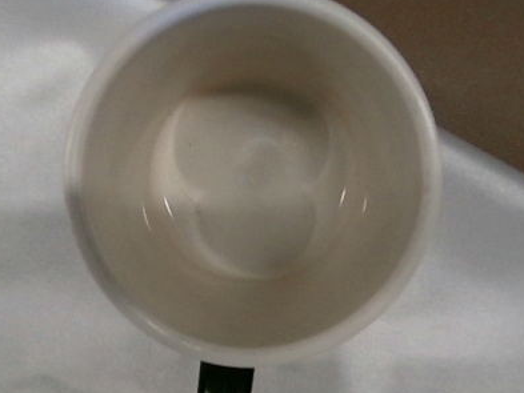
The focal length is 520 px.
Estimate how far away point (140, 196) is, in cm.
20.5
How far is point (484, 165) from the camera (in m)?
0.207
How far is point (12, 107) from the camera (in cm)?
20.8
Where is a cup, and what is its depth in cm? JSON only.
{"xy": [252, 165], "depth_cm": 20.9}
